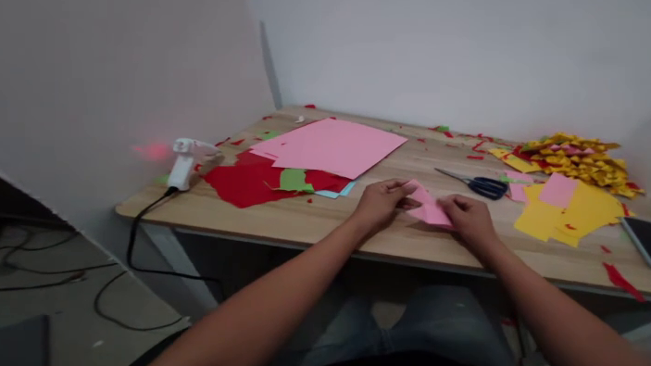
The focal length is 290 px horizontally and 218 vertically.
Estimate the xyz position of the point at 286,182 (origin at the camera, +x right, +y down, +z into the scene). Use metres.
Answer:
(-0.065, -0.003, 0.561)

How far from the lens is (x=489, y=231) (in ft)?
1.21

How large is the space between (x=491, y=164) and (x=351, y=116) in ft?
1.43

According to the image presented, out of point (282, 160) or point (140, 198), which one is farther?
point (282, 160)

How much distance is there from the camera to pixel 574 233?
0.43 m

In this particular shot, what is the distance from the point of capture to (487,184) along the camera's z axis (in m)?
0.55

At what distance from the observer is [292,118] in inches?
32.18

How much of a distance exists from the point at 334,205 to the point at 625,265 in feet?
1.64

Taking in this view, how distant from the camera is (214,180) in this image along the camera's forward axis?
0.58 meters

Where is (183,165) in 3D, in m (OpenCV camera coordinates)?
(-0.213, -0.039, 0.538)

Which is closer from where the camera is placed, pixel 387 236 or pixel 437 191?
pixel 387 236

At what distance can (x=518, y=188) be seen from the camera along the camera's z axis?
551mm

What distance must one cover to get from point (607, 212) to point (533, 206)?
0.16 meters

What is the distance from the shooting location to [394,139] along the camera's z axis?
73.0 centimetres

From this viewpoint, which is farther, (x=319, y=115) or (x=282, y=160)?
(x=319, y=115)

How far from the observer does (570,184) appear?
54.1 cm

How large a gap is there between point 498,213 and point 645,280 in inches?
9.98

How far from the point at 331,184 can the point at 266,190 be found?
0.11m

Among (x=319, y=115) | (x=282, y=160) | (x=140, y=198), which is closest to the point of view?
(x=140, y=198)

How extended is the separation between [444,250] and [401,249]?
0.06 metres

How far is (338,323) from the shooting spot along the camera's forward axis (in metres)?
0.44

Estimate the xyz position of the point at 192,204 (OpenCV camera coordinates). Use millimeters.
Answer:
(-194, 42, 527)

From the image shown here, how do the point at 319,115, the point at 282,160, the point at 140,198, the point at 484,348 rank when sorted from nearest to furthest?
the point at 484,348 → the point at 140,198 → the point at 282,160 → the point at 319,115
